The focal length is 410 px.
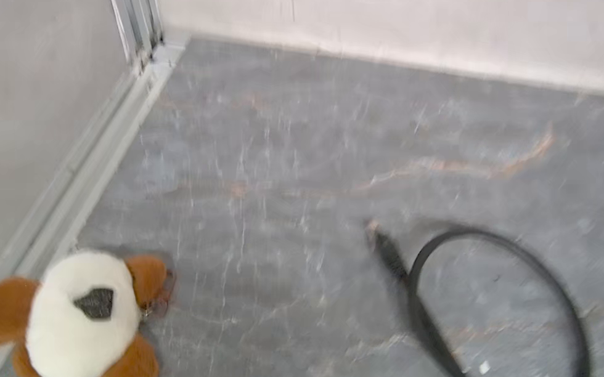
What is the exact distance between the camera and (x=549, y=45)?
419 mm

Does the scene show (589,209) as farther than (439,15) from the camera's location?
No

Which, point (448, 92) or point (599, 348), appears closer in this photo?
point (599, 348)

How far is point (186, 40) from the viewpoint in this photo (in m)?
0.460

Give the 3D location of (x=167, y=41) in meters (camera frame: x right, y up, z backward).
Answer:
(-0.152, 0.150, -0.468)

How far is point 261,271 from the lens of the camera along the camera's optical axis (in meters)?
0.278

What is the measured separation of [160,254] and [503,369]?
22.9 centimetres

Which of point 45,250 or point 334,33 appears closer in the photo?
point 45,250

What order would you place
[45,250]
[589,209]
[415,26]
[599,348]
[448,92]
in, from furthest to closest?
[415,26] > [448,92] > [589,209] > [45,250] > [599,348]

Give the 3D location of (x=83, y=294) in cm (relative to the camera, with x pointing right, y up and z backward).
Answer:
(-12.5, -5.7, -22.2)

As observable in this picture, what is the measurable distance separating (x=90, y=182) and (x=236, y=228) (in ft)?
0.448

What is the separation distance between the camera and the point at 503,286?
0.281 metres

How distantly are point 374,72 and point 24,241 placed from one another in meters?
0.341

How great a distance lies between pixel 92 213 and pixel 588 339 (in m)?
0.344

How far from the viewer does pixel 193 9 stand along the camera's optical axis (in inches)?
18.22

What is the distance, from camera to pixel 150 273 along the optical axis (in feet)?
0.833

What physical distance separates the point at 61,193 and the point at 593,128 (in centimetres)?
45.8

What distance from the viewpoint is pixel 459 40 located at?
0.431 metres

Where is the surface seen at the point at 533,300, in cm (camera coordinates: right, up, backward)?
(14.9, -7.0, -27.6)

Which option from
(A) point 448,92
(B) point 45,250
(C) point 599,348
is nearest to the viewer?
(C) point 599,348

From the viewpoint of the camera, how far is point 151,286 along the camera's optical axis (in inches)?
9.90

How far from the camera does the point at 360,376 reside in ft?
0.781

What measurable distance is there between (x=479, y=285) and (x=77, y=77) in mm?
385
